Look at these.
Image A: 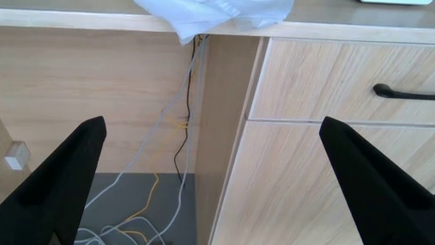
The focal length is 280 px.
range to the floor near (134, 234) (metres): 1.059
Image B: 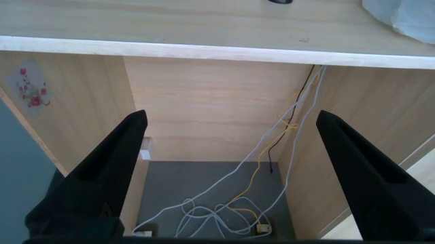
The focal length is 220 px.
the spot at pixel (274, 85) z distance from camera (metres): 0.909
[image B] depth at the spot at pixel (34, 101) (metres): 0.379
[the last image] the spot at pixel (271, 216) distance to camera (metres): 1.090
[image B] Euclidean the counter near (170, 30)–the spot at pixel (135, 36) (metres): 0.044
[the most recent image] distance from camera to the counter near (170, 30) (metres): 0.276
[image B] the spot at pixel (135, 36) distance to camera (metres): 0.255
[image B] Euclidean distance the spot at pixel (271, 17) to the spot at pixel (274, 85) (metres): 0.582
